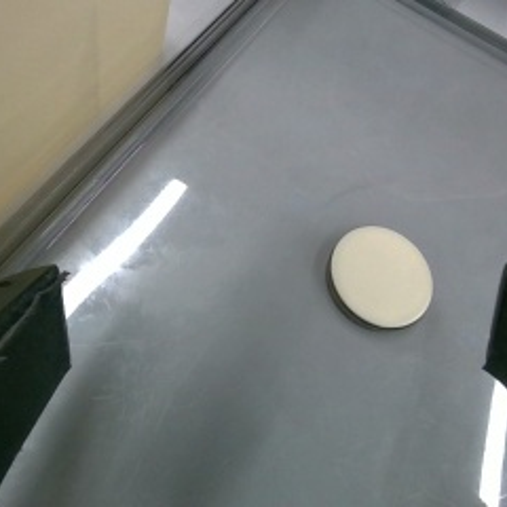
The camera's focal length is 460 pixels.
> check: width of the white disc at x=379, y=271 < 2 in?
Yes.
